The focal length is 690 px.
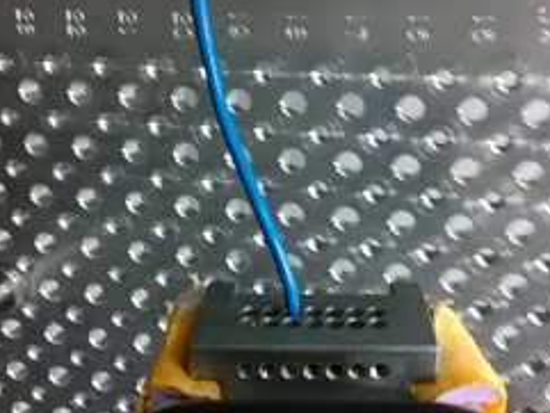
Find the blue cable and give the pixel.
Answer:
(231, 149)

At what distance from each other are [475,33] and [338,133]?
54mm

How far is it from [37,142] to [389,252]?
140mm

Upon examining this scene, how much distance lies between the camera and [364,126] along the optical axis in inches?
9.20

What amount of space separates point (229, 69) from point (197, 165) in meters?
0.04

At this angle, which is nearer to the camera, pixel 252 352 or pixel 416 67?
pixel 252 352

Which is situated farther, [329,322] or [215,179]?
[215,179]

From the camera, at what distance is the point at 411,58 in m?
0.22

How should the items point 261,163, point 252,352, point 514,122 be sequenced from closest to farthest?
point 252,352, point 514,122, point 261,163

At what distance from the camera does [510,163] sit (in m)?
0.23

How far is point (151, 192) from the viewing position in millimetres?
261

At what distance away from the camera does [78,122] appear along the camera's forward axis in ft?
0.85

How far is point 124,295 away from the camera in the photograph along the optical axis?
0.906 feet

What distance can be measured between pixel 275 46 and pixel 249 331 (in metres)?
0.14

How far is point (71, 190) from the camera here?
269 millimetres

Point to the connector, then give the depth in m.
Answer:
(313,338), 0.112 m

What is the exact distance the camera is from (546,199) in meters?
0.23

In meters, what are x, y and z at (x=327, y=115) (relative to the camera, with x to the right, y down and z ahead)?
(0.018, -0.031, 0.236)

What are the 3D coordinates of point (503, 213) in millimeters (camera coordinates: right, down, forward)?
(77, 2, 230)
